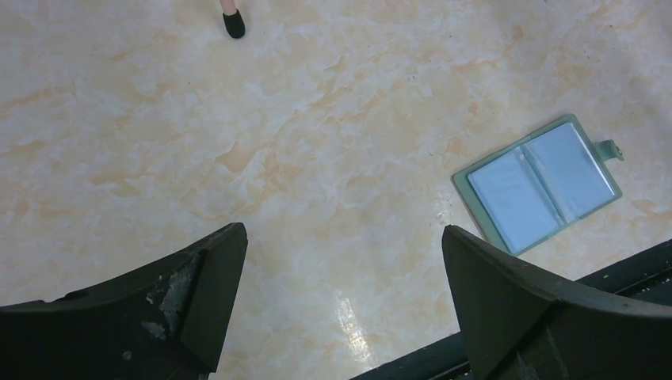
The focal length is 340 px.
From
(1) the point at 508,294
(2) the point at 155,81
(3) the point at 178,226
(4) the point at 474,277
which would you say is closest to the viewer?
(1) the point at 508,294

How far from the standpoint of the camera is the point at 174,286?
0.288 feet

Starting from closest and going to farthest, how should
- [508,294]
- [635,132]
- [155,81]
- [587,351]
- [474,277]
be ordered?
[587,351]
[508,294]
[474,277]
[155,81]
[635,132]

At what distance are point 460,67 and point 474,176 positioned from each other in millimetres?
126

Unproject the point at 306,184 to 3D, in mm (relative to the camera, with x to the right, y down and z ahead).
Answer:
(-36, -6, 351)

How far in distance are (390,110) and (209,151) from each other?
195mm

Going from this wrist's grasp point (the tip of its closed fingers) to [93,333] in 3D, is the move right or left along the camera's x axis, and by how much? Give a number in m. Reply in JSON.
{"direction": "left", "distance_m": 0.044}

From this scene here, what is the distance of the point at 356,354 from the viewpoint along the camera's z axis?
329 millimetres

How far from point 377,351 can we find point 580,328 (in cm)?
29.9

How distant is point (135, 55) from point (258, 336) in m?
0.320

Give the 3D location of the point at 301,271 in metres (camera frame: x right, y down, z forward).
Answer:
(-0.039, 0.080, 0.338)

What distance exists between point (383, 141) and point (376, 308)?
171 mm

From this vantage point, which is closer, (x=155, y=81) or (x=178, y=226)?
(x=178, y=226)

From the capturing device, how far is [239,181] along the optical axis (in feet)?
1.141

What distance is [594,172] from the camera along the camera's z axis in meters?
0.364

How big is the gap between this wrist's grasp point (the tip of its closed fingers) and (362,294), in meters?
0.207

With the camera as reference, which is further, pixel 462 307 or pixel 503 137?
pixel 503 137

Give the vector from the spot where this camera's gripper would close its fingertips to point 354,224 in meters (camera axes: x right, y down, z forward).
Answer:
(0.013, 0.015, 0.199)

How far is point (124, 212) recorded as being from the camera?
0.336 m

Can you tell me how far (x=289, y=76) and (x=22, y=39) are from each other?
0.282 metres

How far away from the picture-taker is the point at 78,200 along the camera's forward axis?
0.335 meters

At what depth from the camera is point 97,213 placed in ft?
1.096

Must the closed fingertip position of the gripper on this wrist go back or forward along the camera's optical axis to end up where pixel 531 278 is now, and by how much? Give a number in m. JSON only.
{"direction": "back", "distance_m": 0.063}

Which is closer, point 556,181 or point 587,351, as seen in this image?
point 587,351

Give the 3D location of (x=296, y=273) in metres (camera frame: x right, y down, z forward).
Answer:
(-0.044, 0.082, 0.337)

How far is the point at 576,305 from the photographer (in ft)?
0.210

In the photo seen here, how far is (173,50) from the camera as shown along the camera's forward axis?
1.201 feet
